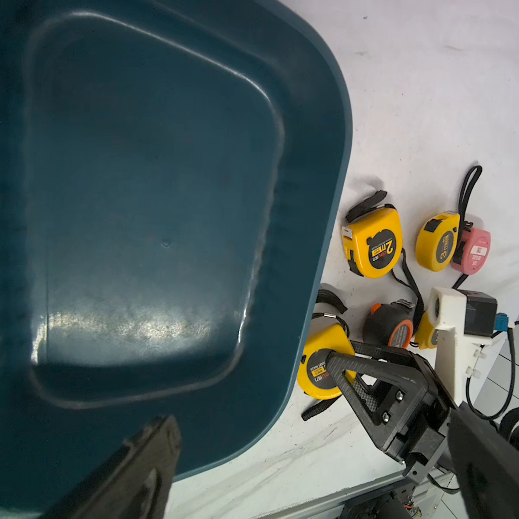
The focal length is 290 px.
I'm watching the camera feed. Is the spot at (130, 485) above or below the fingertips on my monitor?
The spot at (130, 485) appears below the fingertips in the image.
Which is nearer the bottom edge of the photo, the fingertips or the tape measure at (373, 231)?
The fingertips are closer to the bottom edge than the tape measure at (373, 231).
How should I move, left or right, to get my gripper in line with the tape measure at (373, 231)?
I'd say right.
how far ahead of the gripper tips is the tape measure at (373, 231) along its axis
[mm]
Approximately 179 millimetres.
